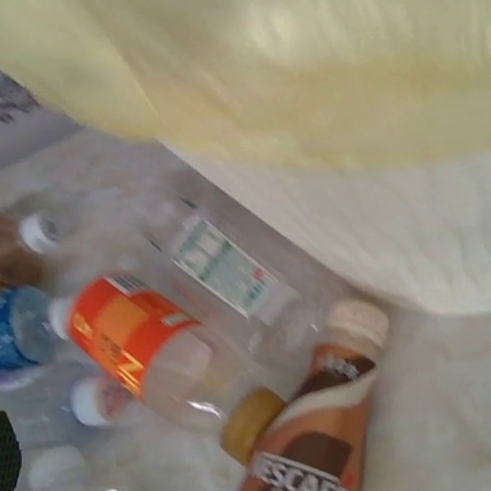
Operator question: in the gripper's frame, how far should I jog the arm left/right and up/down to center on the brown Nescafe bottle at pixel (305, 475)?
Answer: 0.5 inches right; 5.2 inches down
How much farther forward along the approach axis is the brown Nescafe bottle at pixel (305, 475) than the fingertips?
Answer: Around 4.0 inches
